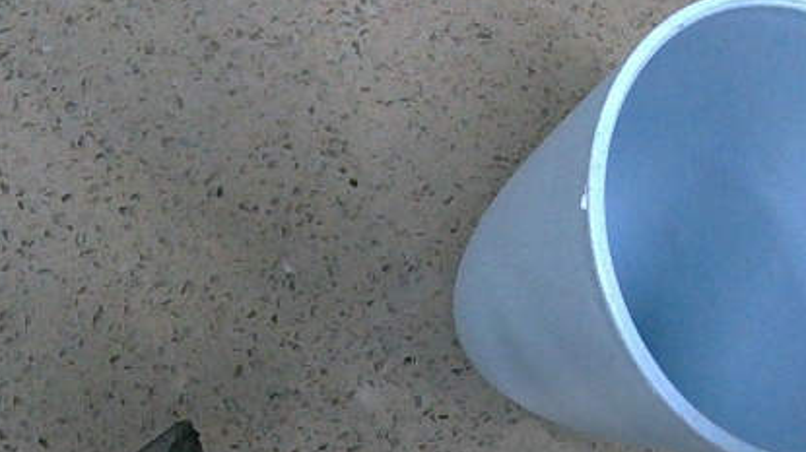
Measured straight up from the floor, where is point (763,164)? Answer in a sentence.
Point (763,164) is 2.7 inches above the floor.
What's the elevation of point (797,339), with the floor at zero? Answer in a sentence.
Measured up from the floor, point (797,339) is at 2.7 inches.
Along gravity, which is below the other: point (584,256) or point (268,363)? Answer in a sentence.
The one that's lower is point (268,363).
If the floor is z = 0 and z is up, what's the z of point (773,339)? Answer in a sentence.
Relative to the floor, the height of point (773,339) is 2.4 inches.
